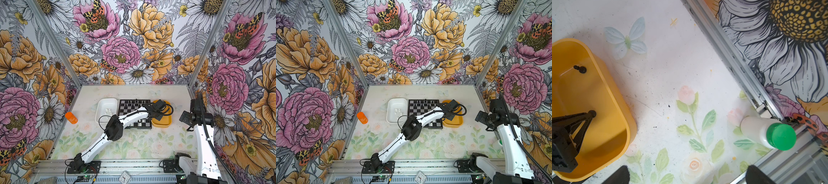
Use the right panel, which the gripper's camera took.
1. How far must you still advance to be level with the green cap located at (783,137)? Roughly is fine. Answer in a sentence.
The green cap located at (783,137) is 85 millimetres ahead.
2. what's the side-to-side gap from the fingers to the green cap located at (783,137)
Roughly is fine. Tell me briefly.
Best guess: 153 millimetres to the right.
